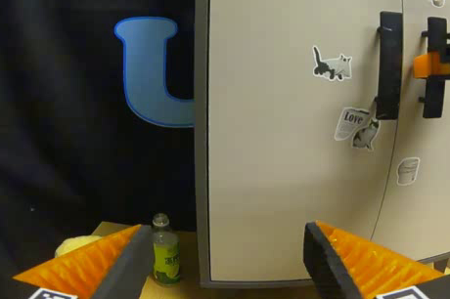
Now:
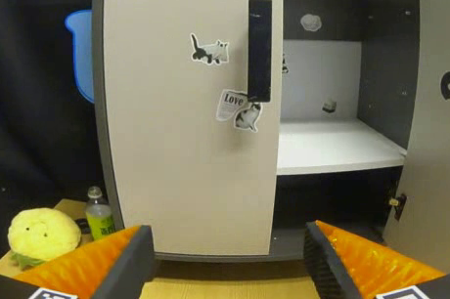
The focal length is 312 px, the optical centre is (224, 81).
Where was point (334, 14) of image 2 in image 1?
hidden
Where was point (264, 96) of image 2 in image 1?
[393, 113]
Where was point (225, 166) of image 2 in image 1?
[339, 188]
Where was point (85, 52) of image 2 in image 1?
[142, 63]
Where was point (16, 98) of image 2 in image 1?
[53, 111]
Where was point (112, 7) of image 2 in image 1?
[219, 10]
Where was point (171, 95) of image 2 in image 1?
[288, 113]
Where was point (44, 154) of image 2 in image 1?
[84, 174]
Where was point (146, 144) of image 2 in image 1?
[252, 168]
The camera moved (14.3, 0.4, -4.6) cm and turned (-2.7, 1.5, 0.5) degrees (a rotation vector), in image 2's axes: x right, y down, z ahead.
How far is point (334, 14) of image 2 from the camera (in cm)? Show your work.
In image 1: hidden, so can't triangulate
Depth by eye ≈ 70.3 cm
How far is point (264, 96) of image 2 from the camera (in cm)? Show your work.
In image 1: (393, 113)
Lens distortion: too large to triangulate
Depth by eye ≈ 39.4 cm
